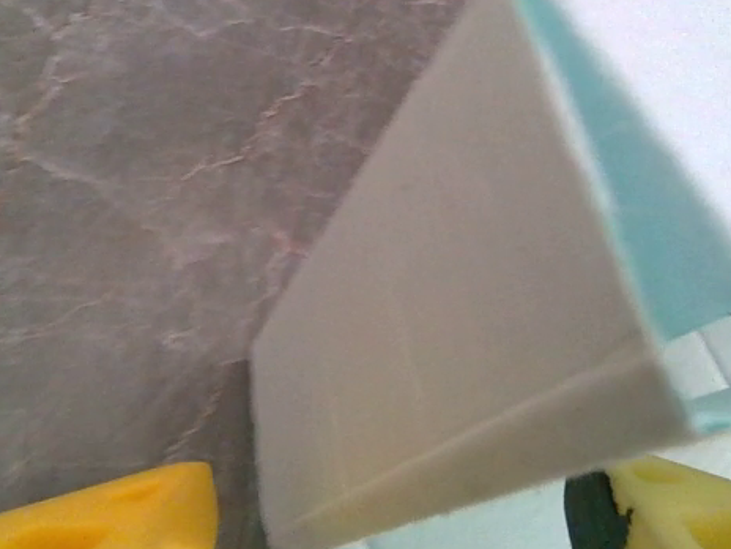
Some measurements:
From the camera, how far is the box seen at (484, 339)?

64 mm

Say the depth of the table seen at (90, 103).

140 mm

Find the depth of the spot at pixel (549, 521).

156 mm

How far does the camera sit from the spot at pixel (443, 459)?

72 mm

